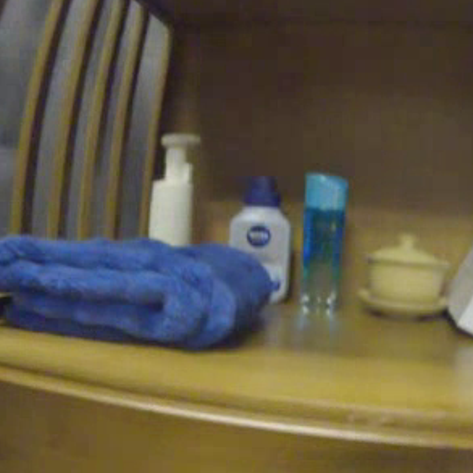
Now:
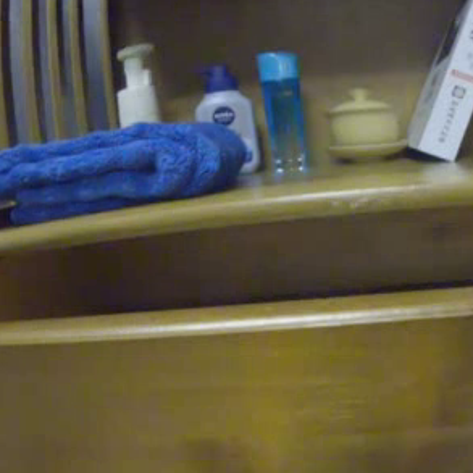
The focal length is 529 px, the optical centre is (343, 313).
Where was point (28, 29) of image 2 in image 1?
[68, 96]
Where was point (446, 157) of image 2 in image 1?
out of view
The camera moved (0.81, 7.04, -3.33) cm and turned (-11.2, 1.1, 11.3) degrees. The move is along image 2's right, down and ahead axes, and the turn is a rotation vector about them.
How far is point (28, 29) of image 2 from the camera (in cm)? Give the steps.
Match in image 1: (68, 96)
Lens distortion: too large to triangulate
Depth: about 34.4 cm
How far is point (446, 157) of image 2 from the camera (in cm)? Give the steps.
Match in image 1: out of view, so can't triangulate
Depth: about 42.6 cm
